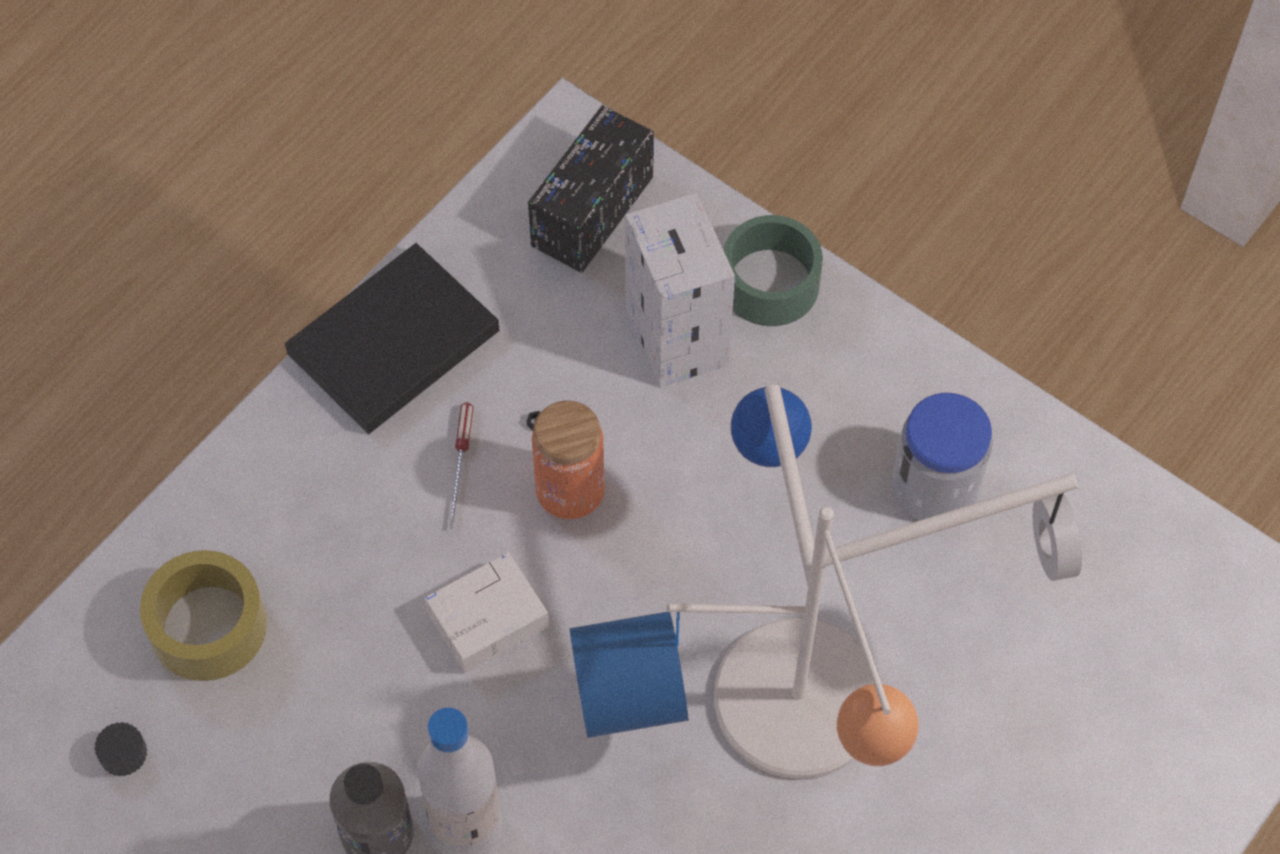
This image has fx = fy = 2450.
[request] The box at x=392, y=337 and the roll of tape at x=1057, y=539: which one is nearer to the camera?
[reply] roll of tape
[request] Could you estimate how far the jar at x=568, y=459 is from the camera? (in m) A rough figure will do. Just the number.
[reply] 2.1
